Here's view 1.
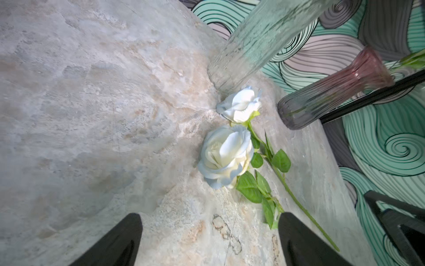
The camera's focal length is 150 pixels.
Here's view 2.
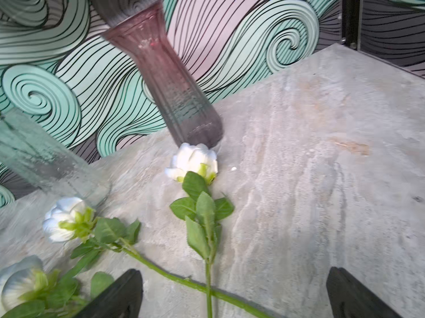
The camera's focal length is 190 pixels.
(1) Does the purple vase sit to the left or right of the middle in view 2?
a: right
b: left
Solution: b: left
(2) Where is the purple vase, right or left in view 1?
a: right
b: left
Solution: a: right
